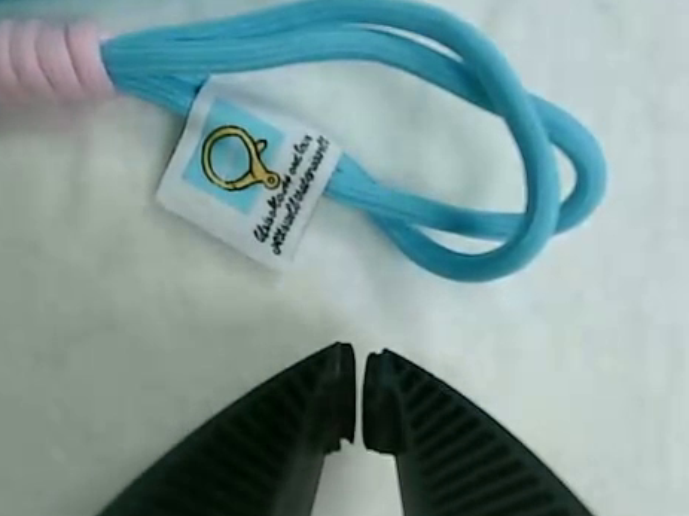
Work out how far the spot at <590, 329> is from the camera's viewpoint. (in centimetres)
15.4 centimetres.

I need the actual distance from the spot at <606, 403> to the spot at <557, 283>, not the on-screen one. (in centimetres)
I get 3.0 centimetres.

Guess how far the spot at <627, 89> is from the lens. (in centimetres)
16.0 centimetres or so.

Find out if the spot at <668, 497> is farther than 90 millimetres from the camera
Yep.

